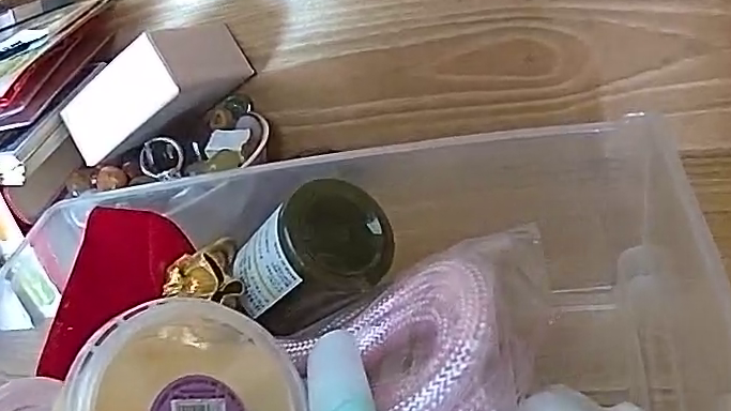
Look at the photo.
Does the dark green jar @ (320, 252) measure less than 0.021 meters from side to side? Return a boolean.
False
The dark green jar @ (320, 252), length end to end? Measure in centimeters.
Maybe 5.7 centimeters.
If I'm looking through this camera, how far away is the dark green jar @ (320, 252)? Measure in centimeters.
Approximately 21.1 centimeters.
